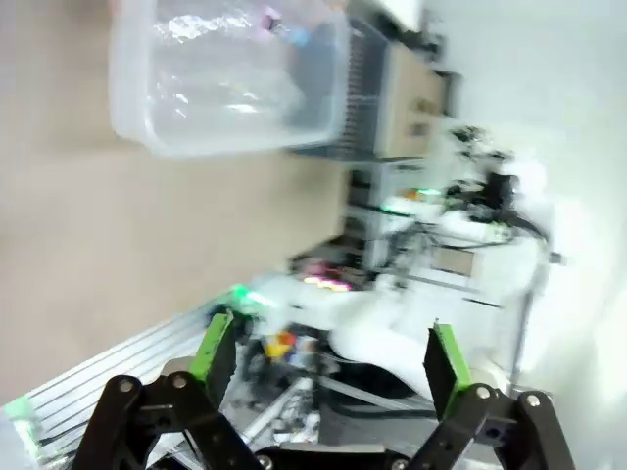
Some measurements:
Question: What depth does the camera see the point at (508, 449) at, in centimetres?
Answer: 8.3 cm

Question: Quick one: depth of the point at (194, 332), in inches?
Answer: 32.5 in

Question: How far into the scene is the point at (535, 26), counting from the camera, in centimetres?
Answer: 203.9 cm

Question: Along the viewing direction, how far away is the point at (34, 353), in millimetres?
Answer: 347 mm

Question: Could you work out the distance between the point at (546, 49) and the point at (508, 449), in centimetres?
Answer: 306.6 cm

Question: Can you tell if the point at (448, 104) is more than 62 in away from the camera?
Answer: yes

